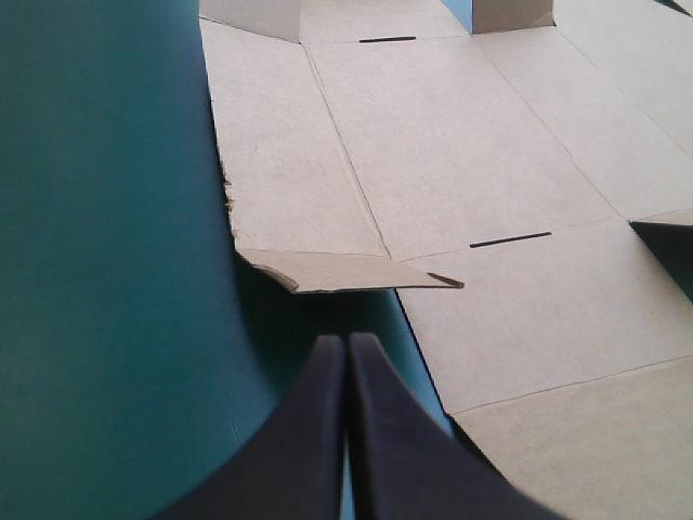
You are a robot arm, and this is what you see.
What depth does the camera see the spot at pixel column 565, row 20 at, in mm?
590 millimeters from the camera.

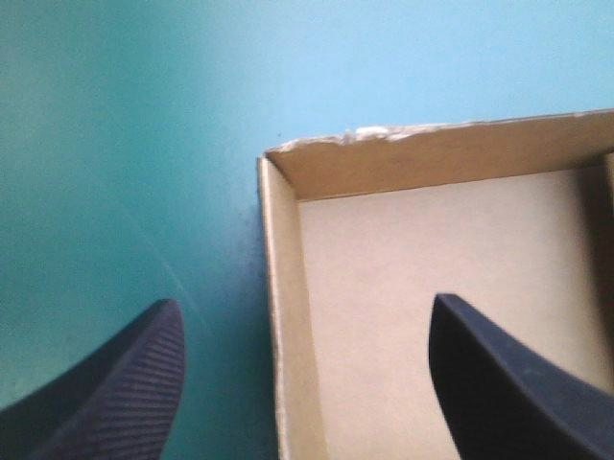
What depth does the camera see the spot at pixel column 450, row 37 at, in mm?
335 millimeters from the camera.

